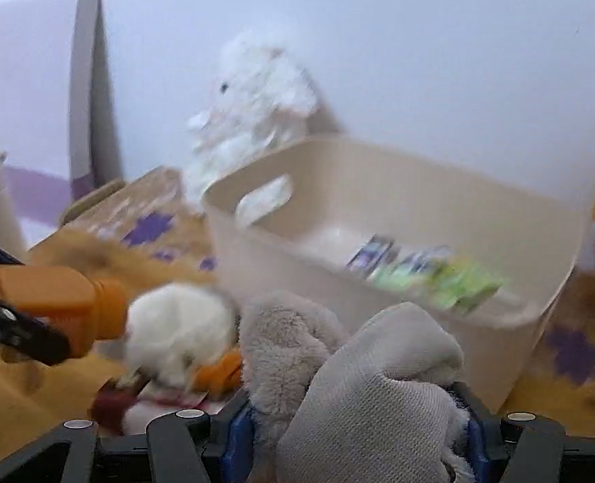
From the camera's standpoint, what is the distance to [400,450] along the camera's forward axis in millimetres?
100

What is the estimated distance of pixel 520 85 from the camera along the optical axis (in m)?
0.481

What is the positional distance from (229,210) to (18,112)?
55.7cm

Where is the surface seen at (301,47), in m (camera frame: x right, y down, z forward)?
(0.001, -0.232, 0.601)

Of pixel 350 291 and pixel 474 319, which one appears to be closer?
pixel 474 319

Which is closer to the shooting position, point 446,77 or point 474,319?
point 474,319

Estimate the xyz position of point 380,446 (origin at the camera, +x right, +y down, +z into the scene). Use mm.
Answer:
(17, 42, 102)

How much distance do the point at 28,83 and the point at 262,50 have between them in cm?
45.6

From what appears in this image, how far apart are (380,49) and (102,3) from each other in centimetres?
44.1

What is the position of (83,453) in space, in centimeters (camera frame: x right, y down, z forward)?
(-3.7, 3.5, 8.0)

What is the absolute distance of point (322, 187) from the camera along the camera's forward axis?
55.4 centimetres

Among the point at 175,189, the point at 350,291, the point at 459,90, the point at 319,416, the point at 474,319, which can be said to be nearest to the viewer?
the point at 319,416

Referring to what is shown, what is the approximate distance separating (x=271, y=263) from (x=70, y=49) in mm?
530

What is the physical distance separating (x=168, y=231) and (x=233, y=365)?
0.946ft

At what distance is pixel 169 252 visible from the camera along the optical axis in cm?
57.0

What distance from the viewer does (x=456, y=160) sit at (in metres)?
0.560

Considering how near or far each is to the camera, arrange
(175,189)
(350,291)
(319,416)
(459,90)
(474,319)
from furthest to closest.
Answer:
1. (175,189)
2. (459,90)
3. (350,291)
4. (474,319)
5. (319,416)

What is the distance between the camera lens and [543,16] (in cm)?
43.7

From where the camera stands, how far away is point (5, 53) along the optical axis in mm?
755

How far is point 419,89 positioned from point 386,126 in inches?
2.43

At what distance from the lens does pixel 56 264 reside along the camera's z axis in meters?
0.565

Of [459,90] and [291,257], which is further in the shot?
[459,90]

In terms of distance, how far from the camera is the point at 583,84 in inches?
17.33
